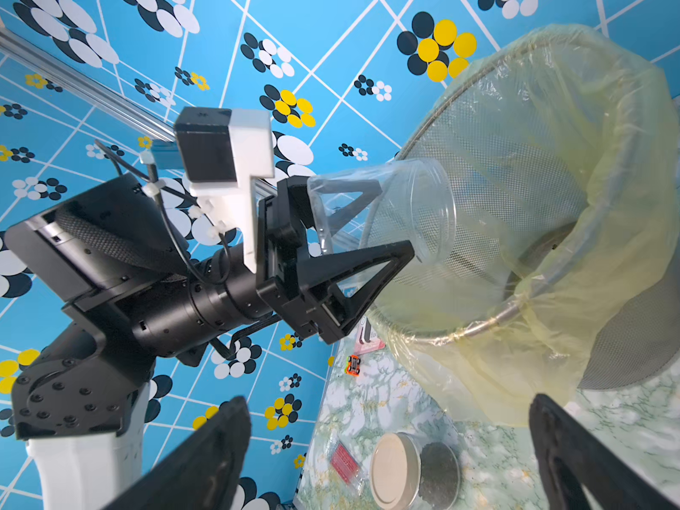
foreground pick, the surface at [211, 273] vs the surface at [172, 392] - the surface at [211, 273]
the surface at [586, 212] camera depth - 12.9 cm
sensor-to-surface at [557, 285] distance - 13.4 cm
